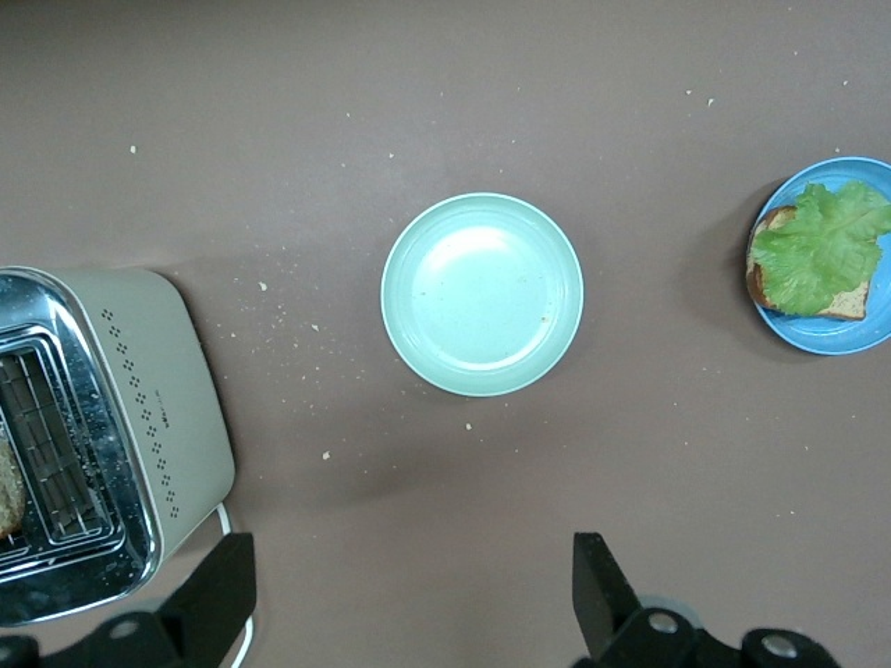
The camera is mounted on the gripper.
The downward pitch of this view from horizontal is 83 degrees.
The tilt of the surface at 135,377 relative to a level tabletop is 89 degrees.
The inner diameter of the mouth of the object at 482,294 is 19 centimeters.
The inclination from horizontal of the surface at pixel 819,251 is 2 degrees.
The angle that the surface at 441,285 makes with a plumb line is 89 degrees.
